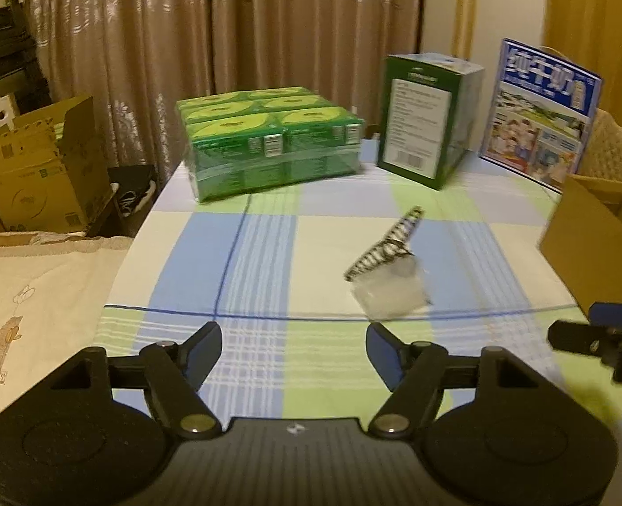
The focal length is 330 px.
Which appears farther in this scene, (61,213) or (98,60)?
(98,60)

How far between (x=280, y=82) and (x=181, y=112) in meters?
0.971

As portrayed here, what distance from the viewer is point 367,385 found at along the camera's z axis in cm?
26.6

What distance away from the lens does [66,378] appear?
0.216 ft

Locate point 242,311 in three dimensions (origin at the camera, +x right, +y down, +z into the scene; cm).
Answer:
(-6.8, 5.8, 32.1)

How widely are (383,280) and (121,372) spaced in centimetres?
27.2

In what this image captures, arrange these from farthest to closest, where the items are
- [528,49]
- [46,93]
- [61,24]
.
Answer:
[46,93], [61,24], [528,49]

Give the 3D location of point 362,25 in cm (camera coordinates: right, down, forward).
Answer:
(22.1, -92.4, 111.7)

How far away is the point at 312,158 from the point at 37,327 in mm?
710

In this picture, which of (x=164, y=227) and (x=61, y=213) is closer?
(x=164, y=227)

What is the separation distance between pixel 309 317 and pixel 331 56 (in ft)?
4.200

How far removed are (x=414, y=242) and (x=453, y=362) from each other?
1.128ft

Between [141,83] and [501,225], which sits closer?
[501,225]

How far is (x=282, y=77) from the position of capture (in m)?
1.303

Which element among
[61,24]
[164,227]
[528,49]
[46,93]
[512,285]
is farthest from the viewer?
[46,93]

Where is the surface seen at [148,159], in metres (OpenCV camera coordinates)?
(-0.817, -0.474, 1.490)

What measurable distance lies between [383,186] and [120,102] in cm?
138.6

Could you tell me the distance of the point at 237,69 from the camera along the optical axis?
4.002ft

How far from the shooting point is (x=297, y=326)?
0.312 m

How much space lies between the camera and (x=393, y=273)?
1.074ft

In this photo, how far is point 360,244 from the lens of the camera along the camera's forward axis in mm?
408

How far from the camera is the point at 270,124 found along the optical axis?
0.445 metres

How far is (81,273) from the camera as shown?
700 mm
